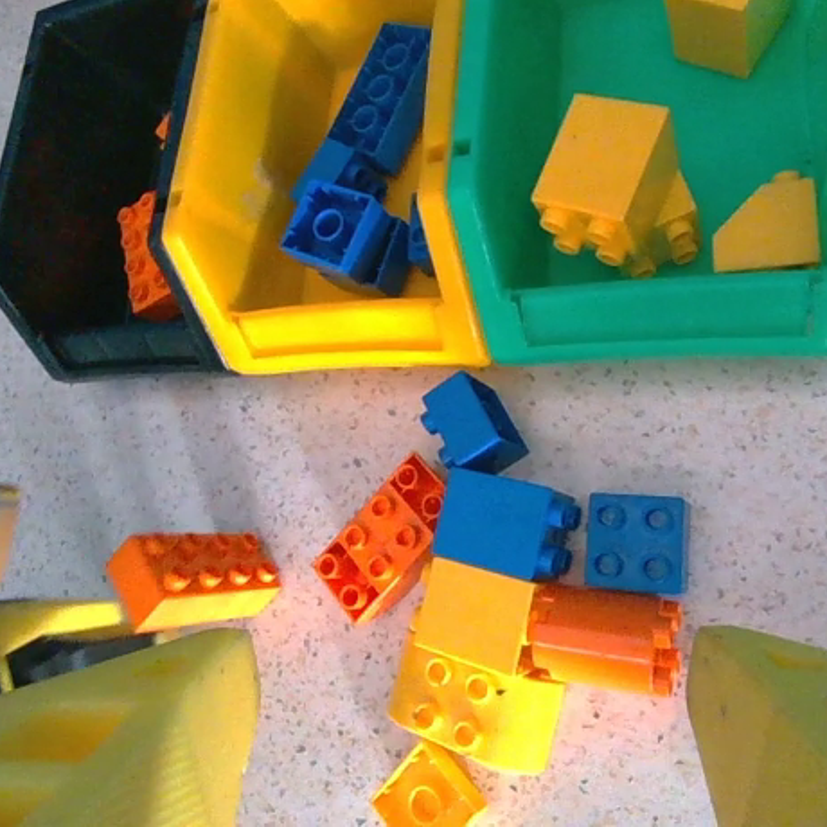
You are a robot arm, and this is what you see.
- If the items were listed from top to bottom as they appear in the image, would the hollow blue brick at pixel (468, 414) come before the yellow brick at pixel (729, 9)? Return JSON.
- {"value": "no"}
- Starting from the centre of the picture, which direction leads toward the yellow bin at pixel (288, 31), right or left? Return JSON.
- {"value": "left"}
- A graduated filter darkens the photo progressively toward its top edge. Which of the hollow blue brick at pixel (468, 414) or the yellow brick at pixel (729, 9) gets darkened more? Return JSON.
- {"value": "the yellow brick"}
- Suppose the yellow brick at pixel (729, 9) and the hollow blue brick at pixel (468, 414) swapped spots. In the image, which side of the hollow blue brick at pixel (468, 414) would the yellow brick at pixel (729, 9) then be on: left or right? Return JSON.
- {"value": "left"}
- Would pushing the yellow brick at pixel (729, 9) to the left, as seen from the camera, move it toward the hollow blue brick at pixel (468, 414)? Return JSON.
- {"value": "yes"}
